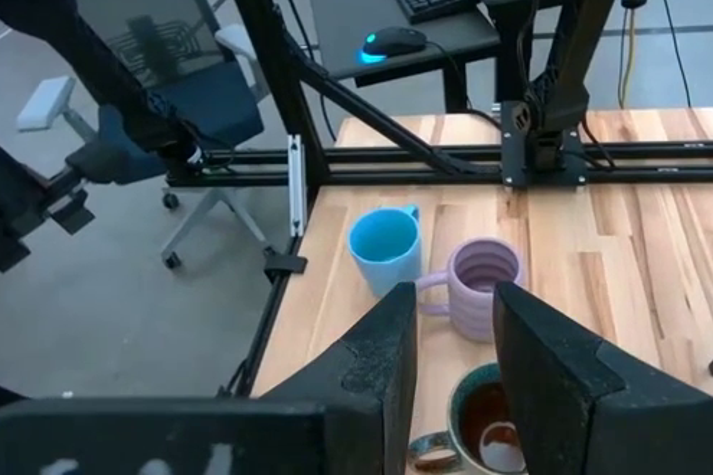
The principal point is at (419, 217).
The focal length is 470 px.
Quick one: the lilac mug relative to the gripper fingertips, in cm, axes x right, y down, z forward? (7.0, 3.2, 43.3)
